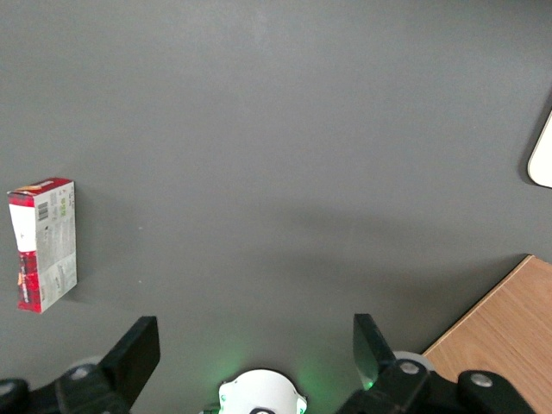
Is the red cookie box at (x=44, y=243) in excess of 30 inches from the lens? (Y/N)
N

Find out if point (x=89, y=214) is farther than 13 inches from the camera
(Y/N)
Y

What's the 3D distance point (x=129, y=39) to point (x=214, y=81)? (Unit: inches) Leave out the unit.
5.7

depth from camera for point (x=473, y=145)
(Unit: inches) Leave out the unit.
21.3

I need the actual distance from point (x=276, y=320) to the red cookie box at (x=44, y=243), not the on-screen one. (Unit: inches) Leave out the unit.
16.9

Point (x=276, y=320) vs point (x=448, y=191), which is nearer the lens?
point (x=448, y=191)

how far away is point (x=448, y=191) from point (x=477, y=285)
(Unit: inches) Leave out the unit.
7.6

